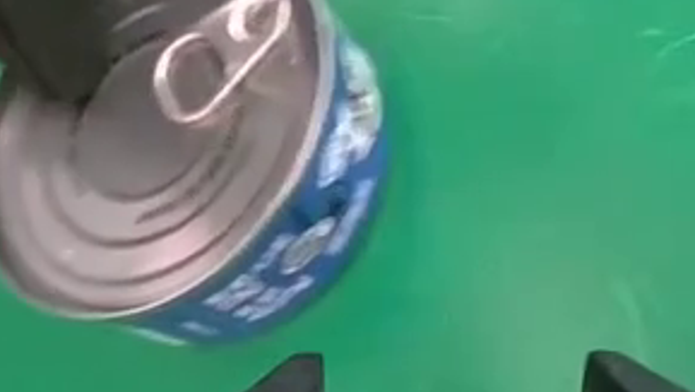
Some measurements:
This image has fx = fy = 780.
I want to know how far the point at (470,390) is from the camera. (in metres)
0.144 metres.
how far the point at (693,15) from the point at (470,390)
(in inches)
3.3 inches.
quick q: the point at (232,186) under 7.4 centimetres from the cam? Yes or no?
No.
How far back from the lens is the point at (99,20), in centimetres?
17.2 centimetres.
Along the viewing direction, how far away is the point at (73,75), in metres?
0.171 metres.
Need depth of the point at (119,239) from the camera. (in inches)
6.2 inches.
